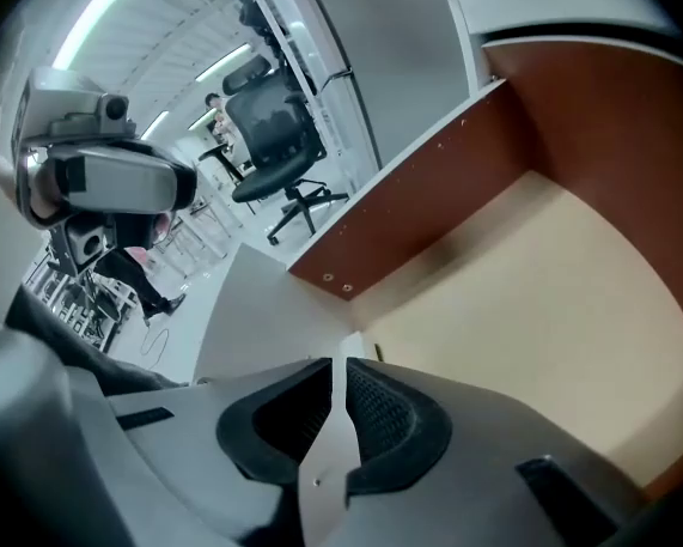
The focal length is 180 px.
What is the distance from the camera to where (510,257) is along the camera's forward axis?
119 mm

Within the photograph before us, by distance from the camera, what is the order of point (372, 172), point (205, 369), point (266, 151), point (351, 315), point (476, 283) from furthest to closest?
point (266, 151) > point (372, 172) > point (351, 315) > point (476, 283) > point (205, 369)

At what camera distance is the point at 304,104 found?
2.265ft

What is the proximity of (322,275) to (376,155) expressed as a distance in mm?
445

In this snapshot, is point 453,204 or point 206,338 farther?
point 453,204

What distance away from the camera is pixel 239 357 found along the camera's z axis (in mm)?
112

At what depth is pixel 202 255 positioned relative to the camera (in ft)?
5.029

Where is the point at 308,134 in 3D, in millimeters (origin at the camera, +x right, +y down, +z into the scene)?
(-186, -757, 835)

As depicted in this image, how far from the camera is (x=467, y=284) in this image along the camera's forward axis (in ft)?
0.464

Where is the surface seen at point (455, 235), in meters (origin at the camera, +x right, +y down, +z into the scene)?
(0.117, -0.039, 0.166)

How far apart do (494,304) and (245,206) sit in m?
2.264

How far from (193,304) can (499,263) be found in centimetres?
175.8

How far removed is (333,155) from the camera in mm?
872

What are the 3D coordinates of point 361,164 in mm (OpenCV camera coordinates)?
(63, -341, 512)

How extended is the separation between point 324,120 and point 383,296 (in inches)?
37.62

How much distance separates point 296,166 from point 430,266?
809 millimetres

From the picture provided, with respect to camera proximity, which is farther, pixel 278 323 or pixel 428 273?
pixel 428 273

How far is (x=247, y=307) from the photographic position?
13.7cm

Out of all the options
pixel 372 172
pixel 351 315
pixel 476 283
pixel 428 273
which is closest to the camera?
pixel 476 283

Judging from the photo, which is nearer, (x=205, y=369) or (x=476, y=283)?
(x=205, y=369)

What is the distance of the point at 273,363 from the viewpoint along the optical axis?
0.126 metres

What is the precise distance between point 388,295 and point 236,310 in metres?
0.150

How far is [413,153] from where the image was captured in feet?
0.383
